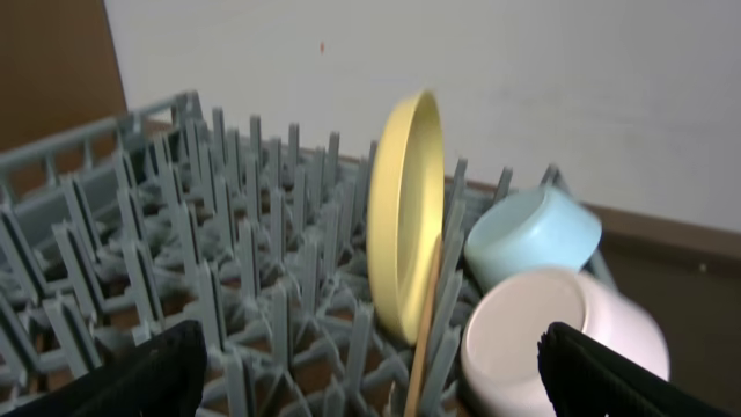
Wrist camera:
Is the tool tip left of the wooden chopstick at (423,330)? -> yes
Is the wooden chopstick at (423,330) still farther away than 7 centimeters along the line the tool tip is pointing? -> yes
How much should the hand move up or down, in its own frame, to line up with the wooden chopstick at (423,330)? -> 12.6 centimeters down
